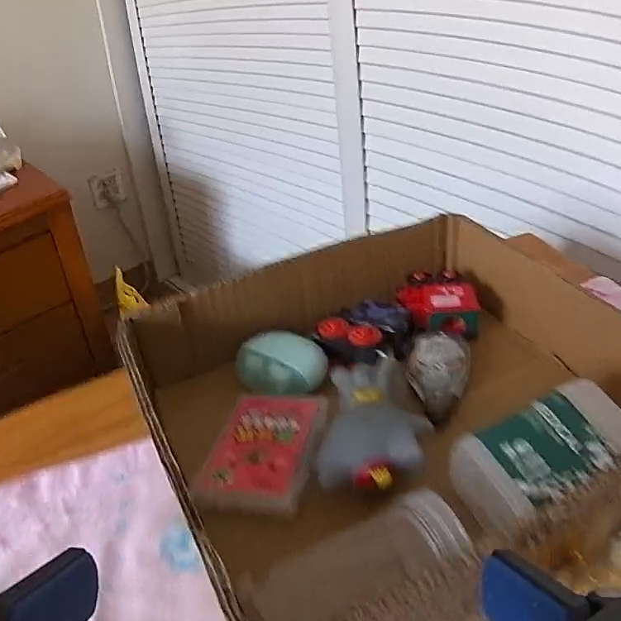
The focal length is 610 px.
### If a tape measure were stretched from the green-labelled bottle at pixel (546, 446) to the red card pack at pixel (260, 455), which way would it unroll in the image, left or right?
left

### If the red card pack at pixel (260, 455) were moved slightly rightward in the frame, would it get farther from the green-labelled bottle at pixel (546, 446) in the image?
no

